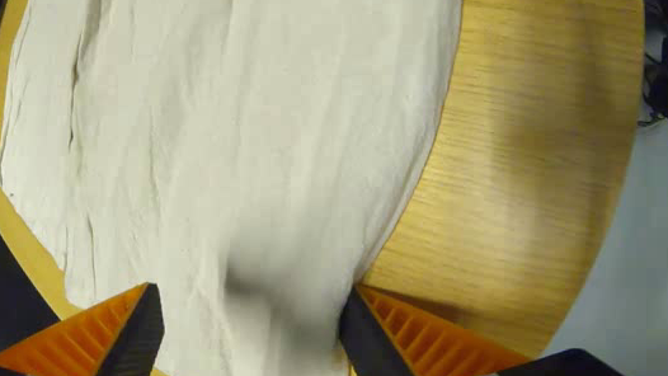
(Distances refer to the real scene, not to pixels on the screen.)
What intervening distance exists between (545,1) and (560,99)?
0.117ft

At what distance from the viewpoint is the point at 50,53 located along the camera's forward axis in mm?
263

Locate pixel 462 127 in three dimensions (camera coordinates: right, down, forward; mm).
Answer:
(42, -20, 125)

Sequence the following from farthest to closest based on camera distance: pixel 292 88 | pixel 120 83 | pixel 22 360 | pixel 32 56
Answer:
pixel 32 56
pixel 120 83
pixel 292 88
pixel 22 360

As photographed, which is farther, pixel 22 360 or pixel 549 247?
pixel 549 247

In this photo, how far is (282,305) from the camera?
0.517 ft

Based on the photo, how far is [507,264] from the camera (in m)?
0.122

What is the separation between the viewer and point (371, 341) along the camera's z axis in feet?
0.392

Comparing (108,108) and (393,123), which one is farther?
(108,108)

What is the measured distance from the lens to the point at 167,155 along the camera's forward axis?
18.8 cm

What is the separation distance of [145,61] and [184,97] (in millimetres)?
44

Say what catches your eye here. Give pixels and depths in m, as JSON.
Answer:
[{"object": "wooden table", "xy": [540, 79], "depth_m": 0.111}]

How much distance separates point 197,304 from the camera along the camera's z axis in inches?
7.18

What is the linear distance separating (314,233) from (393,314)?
0.148ft

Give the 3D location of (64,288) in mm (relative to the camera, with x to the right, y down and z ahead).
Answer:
(-208, 103, 267)

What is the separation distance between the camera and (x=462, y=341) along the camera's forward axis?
0.109 metres

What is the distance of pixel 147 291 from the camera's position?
13.7 centimetres

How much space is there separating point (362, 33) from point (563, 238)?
104 mm
